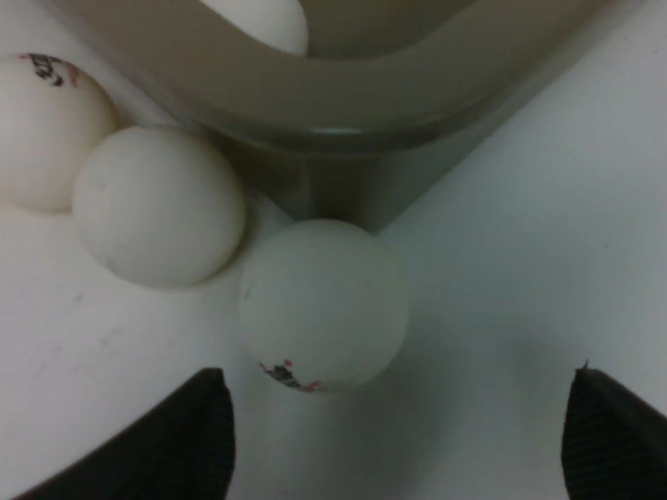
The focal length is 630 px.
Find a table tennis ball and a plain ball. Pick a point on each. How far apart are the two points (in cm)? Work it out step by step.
Table tennis ball: pixel (33, 112), depth ≈ 15.5 cm
Plain ball: pixel (157, 196), depth ≈ 14.2 cm
Difference across the image ≈ 4.1 cm
Depth difference = 15.5 - 14.2 = 1.3 cm
Straight-line distance = √(difference across the image² + depth difference²) = √(4.1² + 1.3²) = 4.3 cm
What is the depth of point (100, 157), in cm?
14.9
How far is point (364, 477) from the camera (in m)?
0.14
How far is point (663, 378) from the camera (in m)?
0.16
